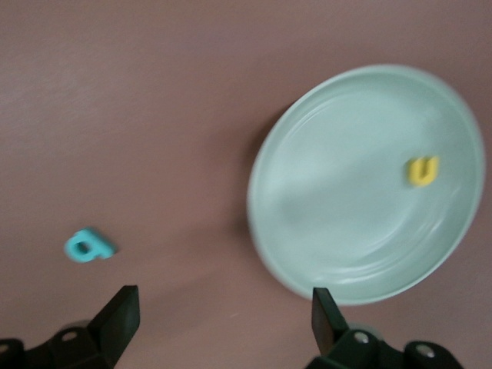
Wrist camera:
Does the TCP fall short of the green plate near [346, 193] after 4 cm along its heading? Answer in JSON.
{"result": true}
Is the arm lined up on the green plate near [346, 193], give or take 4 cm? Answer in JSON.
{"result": false}
